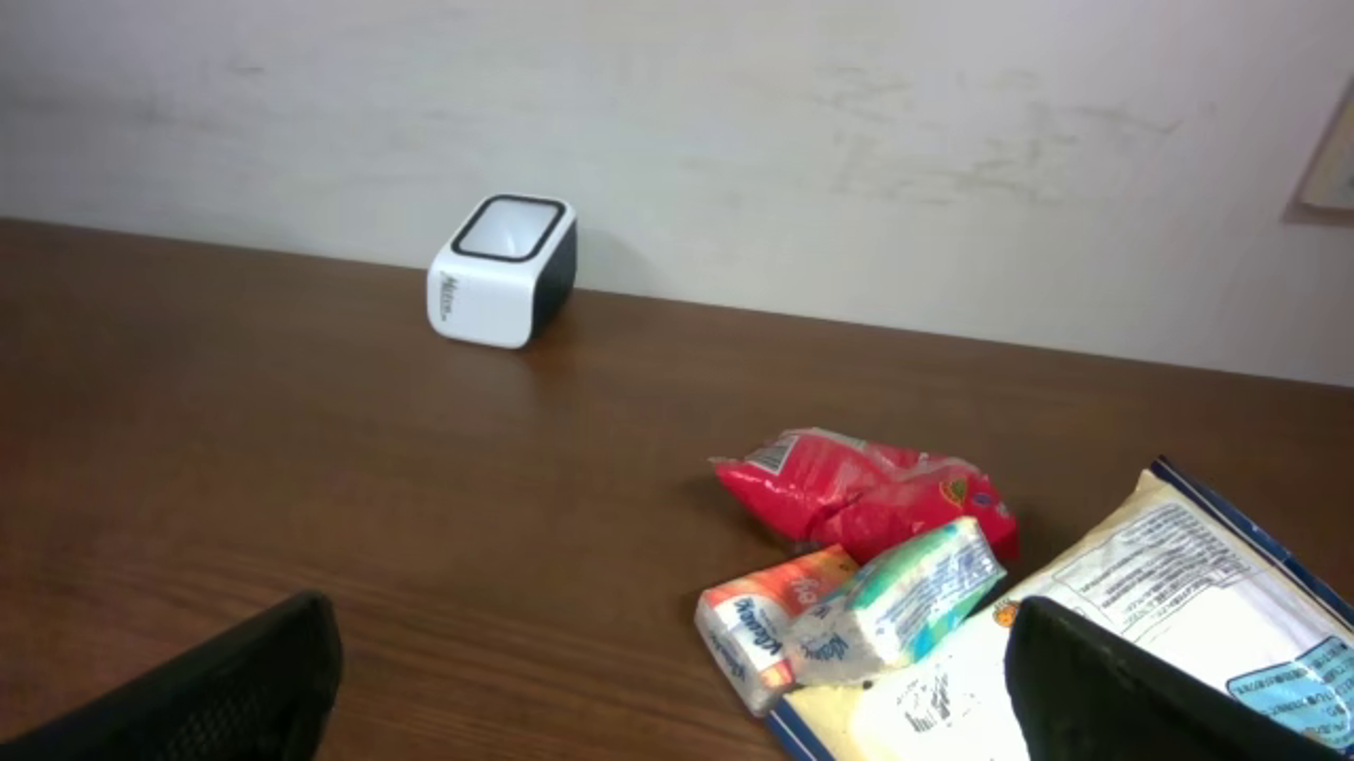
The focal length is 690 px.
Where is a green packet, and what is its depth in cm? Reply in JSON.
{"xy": [872, 630], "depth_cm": 22.3}
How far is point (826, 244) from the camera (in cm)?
59.5
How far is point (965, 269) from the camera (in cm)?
57.9
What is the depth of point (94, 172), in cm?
71.4
